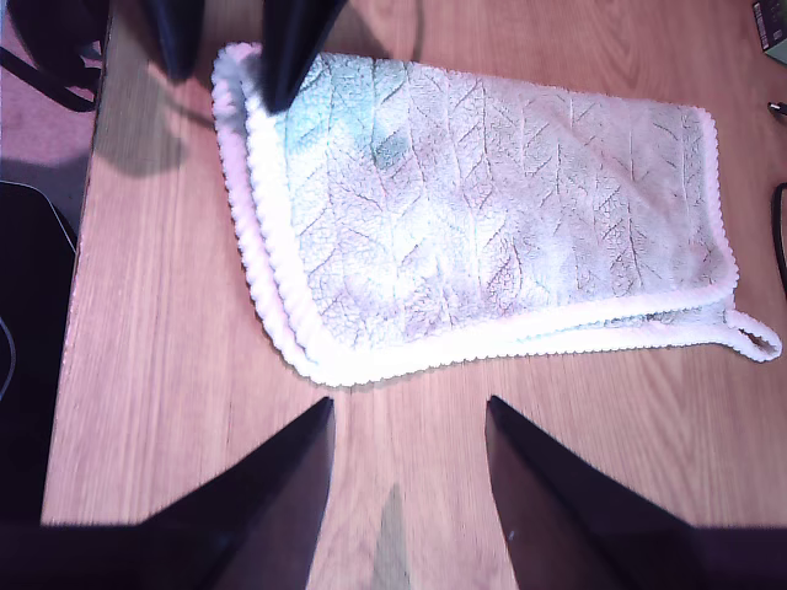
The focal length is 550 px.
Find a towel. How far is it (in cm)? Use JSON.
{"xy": [433, 215], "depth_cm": 23.9}
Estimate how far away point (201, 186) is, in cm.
20.3
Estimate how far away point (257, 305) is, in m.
0.20
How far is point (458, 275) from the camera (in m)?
0.24
